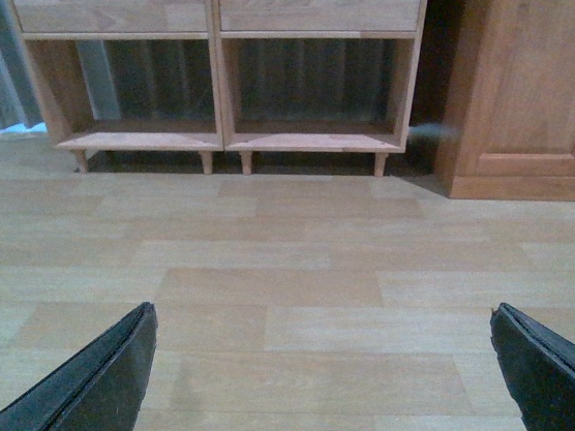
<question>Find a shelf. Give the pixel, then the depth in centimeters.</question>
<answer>(x=215, y=77), 122.7 cm</answer>
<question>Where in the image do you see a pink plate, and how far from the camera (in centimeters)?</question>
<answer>not in the image</answer>
